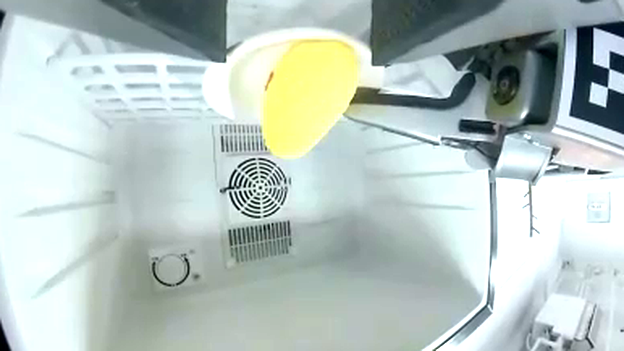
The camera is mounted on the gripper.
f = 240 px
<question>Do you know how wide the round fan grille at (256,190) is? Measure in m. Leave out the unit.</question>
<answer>0.082</answer>
